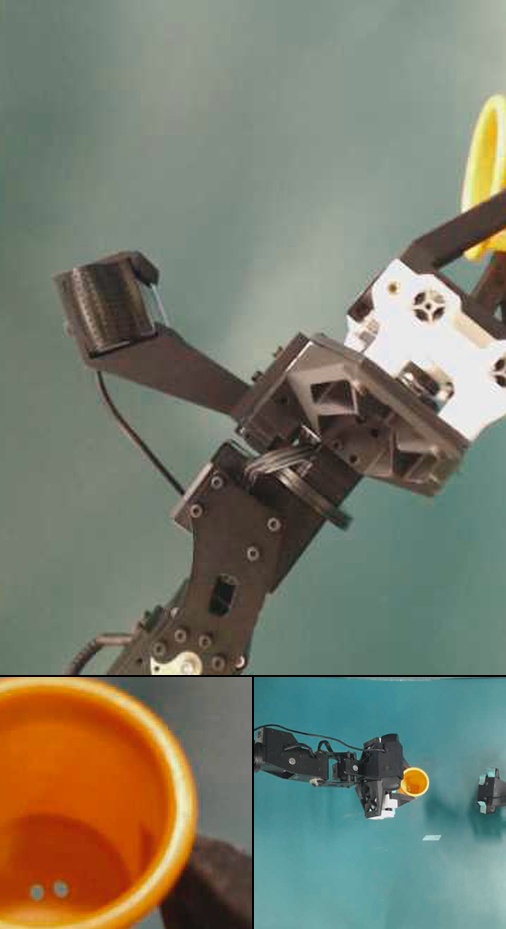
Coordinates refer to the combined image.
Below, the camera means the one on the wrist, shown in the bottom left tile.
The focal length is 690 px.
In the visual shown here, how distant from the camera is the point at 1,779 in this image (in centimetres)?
13.8

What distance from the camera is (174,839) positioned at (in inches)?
4.31

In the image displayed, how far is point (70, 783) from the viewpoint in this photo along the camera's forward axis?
0.144 metres

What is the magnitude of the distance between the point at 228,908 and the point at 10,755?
6.0 centimetres

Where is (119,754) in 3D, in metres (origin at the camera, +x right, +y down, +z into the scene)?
(-0.001, -0.009, 0.130)

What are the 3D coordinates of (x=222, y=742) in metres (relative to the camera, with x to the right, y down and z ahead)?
(0.037, -0.024, 0.278)

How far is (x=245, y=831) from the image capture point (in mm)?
263

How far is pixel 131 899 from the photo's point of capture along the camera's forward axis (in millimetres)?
104

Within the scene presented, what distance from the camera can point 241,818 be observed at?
0.870ft

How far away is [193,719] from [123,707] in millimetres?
162

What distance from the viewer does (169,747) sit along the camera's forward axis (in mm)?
118

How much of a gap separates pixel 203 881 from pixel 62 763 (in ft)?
0.153

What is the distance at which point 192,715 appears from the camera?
0.924 ft
